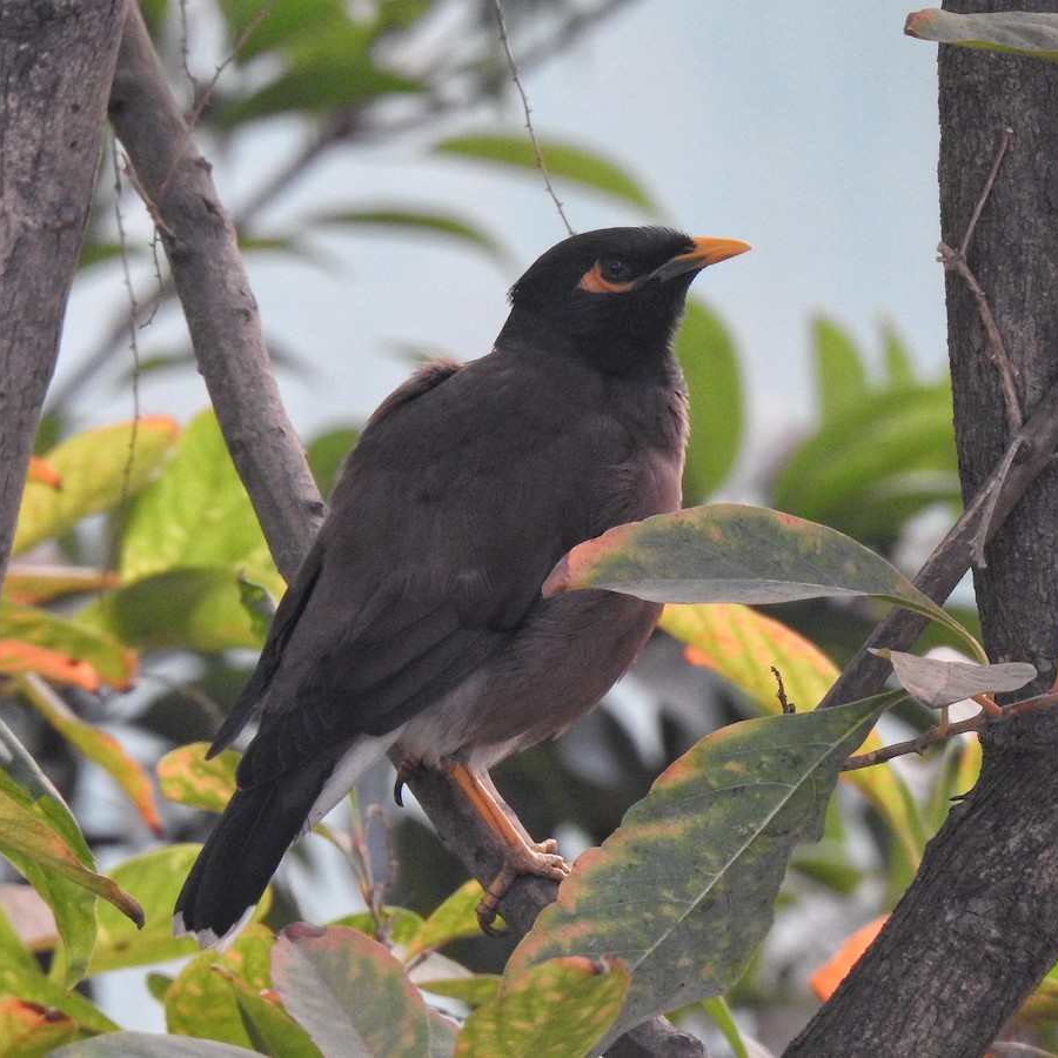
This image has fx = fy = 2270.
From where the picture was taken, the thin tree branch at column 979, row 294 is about 58.4 centimetres away.
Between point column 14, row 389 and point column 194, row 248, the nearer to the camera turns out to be point column 14, row 389.
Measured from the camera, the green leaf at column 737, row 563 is 53.4 centimetres away.
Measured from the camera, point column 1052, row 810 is 55.7 centimetres away.
